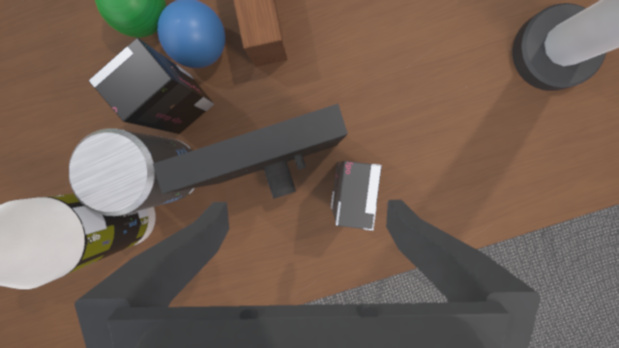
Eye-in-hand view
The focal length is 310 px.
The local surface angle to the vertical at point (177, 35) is 67 deg.
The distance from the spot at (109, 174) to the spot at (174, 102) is 0.086 m.
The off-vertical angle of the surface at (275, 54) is 0 deg.
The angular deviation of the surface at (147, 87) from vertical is 90 deg.
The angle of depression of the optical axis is 88 deg.
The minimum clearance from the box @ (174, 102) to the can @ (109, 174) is 0.007 m.
